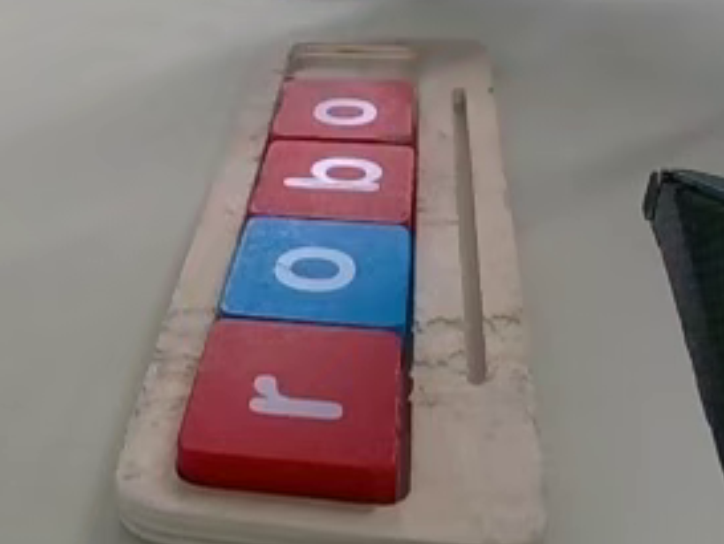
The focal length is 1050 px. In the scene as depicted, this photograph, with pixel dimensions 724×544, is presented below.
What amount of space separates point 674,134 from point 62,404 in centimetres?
15.1

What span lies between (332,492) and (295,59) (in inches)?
5.86

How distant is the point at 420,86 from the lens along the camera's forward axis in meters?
0.249

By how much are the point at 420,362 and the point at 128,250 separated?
66 mm

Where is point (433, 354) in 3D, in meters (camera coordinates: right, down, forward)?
(0.010, 0.012, 0.165)

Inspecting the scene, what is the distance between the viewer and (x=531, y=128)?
24.3cm

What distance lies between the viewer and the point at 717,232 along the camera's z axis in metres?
0.094

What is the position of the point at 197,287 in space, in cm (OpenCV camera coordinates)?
(-2.8, 0.3, 17.9)

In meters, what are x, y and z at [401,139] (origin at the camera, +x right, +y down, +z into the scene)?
(0.008, -0.028, 0.219)

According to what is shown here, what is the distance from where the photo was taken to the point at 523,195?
0.714 feet

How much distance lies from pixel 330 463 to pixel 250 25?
0.177 m

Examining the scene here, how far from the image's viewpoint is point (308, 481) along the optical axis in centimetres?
14.2

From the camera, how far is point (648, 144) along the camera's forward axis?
0.237 metres

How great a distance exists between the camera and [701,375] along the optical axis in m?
0.102

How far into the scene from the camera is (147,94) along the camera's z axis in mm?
255

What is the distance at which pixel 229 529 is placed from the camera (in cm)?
14.0
